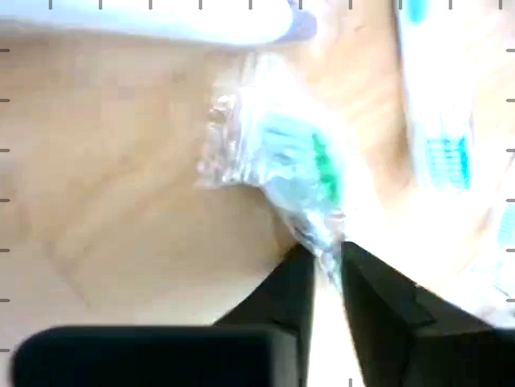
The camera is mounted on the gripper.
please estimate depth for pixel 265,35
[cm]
About 7.4 centimeters.
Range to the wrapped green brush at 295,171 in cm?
About 9.2 centimeters.
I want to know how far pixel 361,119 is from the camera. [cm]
About 10.3 centimeters.
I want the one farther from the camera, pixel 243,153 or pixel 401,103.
Pixel 401,103.
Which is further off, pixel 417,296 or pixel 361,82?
Pixel 361,82.
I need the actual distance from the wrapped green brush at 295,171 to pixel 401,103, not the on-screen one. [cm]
About 5.0 centimeters.
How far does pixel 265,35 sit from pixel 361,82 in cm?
About 3.7 centimeters.
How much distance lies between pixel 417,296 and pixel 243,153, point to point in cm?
About 4.9 centimeters.
